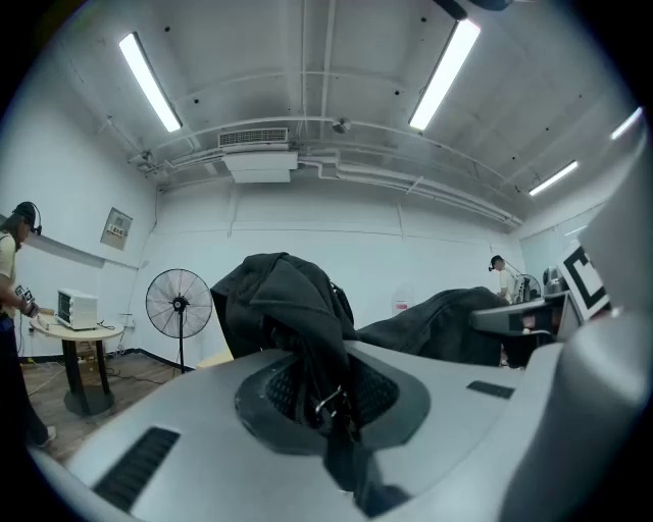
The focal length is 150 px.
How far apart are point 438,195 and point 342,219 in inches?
64.75

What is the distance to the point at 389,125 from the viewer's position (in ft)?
4.69

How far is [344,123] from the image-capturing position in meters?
1.29

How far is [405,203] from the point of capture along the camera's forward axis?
2.46 meters

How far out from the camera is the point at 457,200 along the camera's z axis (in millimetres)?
2069

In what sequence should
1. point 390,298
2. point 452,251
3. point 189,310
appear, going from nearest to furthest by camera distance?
1. point 189,310
2. point 390,298
3. point 452,251

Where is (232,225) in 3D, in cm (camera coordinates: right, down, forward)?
(-141.9, -55.0, 212.1)

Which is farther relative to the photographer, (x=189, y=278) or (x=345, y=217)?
(x=345, y=217)

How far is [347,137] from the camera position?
1.89m

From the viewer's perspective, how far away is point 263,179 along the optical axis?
208.5cm

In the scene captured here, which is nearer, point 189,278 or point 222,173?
point 189,278

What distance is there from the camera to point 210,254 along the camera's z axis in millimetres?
1992

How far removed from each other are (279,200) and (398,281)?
7.193ft

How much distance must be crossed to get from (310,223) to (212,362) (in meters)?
1.96

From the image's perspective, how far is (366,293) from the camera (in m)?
2.04

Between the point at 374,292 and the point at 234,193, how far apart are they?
2696 millimetres

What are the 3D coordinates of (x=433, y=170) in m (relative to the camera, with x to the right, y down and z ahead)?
(1.876, -1.585, 2.127)
